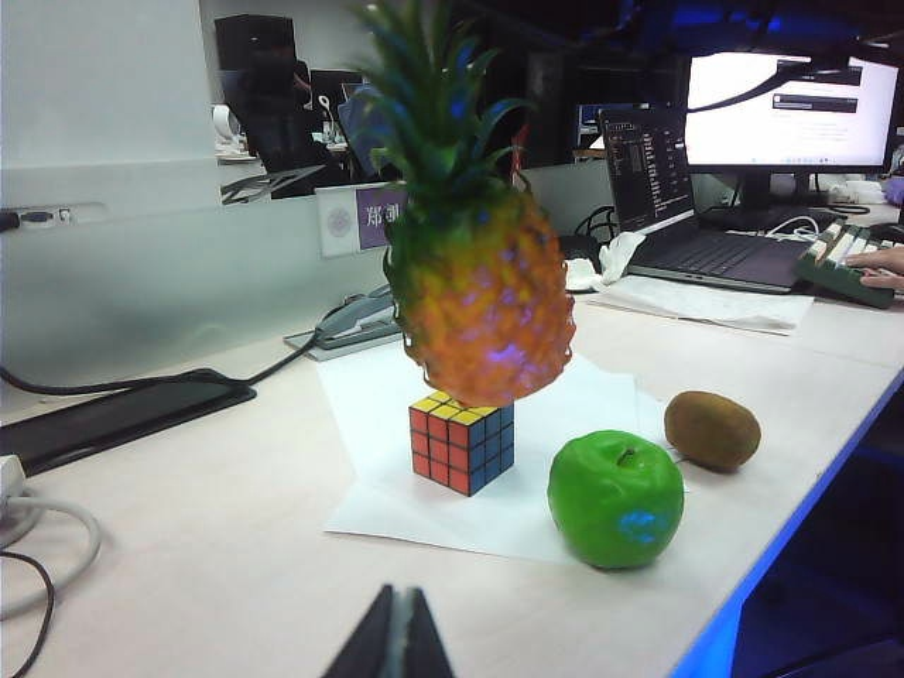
Which edge of the image, left or right, should be trimmed inward to remove the kiwi while keeping the multicoloured puzzle cube seen at (462, 442)?
Answer: right
With the camera looking straight north, which compass direction, west or east, leads from the kiwi toward the multicoloured puzzle cube seen at (462, 442)?
Answer: west
